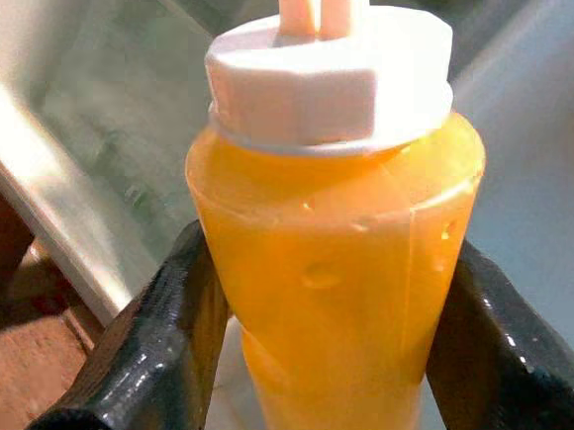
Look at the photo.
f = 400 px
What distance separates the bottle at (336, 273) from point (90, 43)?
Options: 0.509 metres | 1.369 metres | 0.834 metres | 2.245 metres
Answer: 0.509 metres
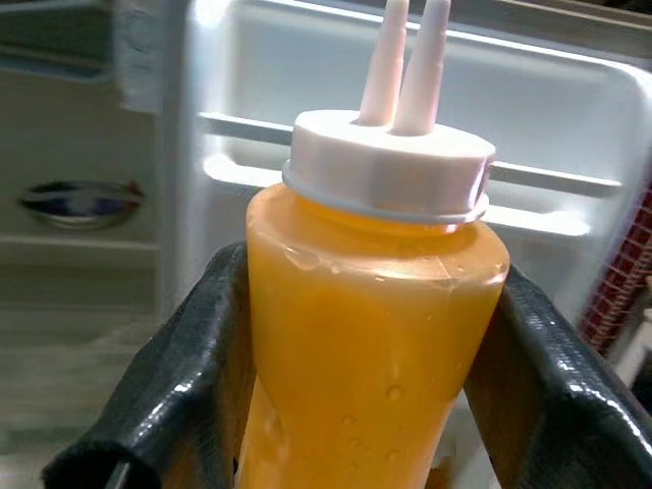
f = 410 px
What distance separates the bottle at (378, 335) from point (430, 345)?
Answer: 0.009 metres
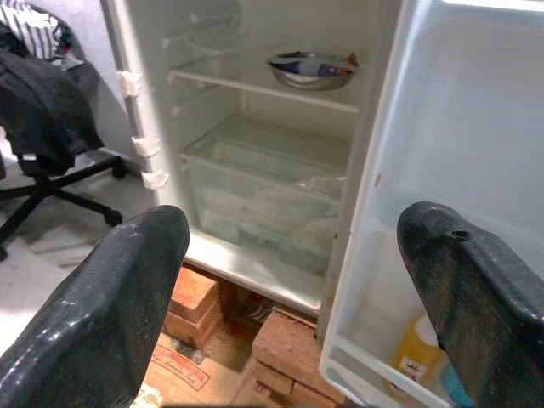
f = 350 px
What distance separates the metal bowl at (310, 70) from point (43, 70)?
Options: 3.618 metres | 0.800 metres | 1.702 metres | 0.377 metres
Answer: 0.800 metres
